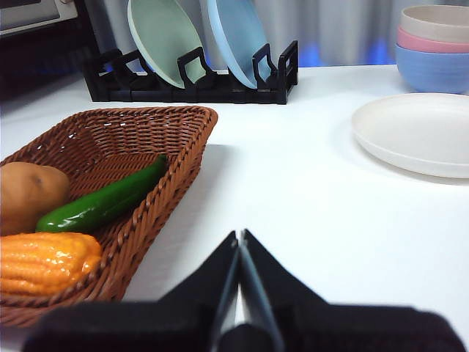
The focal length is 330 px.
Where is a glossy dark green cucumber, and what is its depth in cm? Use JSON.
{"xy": [103, 202], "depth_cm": 29.1}
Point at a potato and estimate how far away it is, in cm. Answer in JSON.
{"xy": [29, 192], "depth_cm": 26.8}
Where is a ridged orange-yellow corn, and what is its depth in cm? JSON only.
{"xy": [44, 262], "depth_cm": 21.9}
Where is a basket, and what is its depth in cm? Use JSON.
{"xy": [184, 157], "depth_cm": 29.9}
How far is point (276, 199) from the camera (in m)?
0.338
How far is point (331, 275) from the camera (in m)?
0.249
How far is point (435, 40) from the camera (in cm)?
45.4
